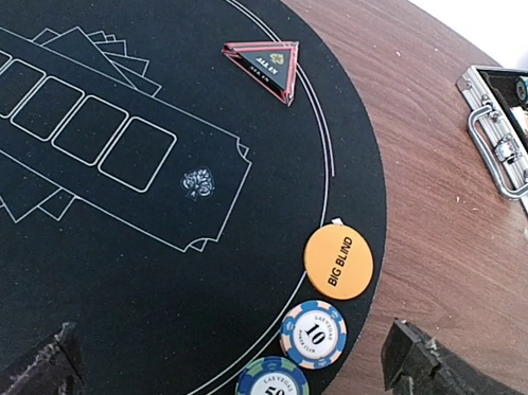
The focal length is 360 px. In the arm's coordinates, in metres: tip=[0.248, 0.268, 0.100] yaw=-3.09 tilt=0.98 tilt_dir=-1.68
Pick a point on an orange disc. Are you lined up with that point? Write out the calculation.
Orange disc: at (337, 256)
Going straight down, the gripper lands at: (197, 353)
Error right in the image ≈ 0.086 m
Error up in the image ≈ 0.057 m
Image right, in the arm's axes = (cos(yaw), sin(yaw)) = (cos(-3.09), sin(-3.09)) = (-0.999, -0.052)
Image up, in the arm's axes = (-sin(yaw), cos(yaw)) = (0.052, -0.999)
Move = error right × image right + error up × image up = 0.086 × (-0.999, -0.052) + 0.057 × (0.052, -0.999) = (-0.083, -0.061) m
New position = tip + move = (0.248, 0.268) + (-0.083, -0.061) = (0.165, 0.207) m
Distance to move = √((-0.083)² + (-0.061)²) = 0.103 m
Lined up (within 0.02 m)? 0.103 ≥ 0.02, so no
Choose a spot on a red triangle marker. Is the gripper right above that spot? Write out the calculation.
Red triangle marker: at (269, 61)
Going straight down, the gripper lands at: (197, 353)
Error right in the image ≈ 0.049 m
Error up in the image ≈ 0.208 m
Image right, in the arm's axes = (cos(yaw), sin(yaw)) = (cos(-3.09), sin(-3.09)) = (-0.999, -0.052)
Image up, in the arm's axes = (-sin(yaw), cos(yaw)) = (0.052, -0.999)
Move = error right × image right + error up × image up = 0.049 × (-0.999, -0.052) + 0.208 × (0.052, -0.999) = (-0.038, -0.210) m
New position = tip + move = (0.248, 0.268) + (-0.038, -0.210) = (0.210, 0.058) m
Distance to move = √((-0.038)² + (-0.210)²) = 0.213 m
Lined up (within 0.02 m)? 0.213 ≥ 0.02, so no
